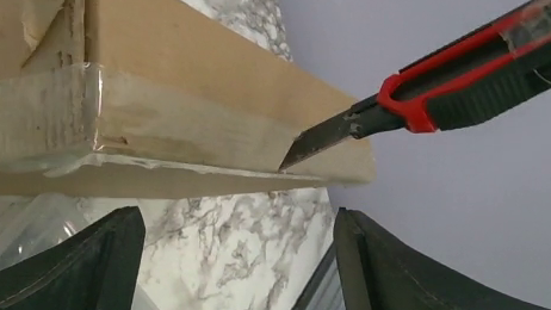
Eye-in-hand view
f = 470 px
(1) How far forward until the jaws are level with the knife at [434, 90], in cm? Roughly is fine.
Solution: About 4 centimetres.
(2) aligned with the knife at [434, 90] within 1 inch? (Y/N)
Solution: N
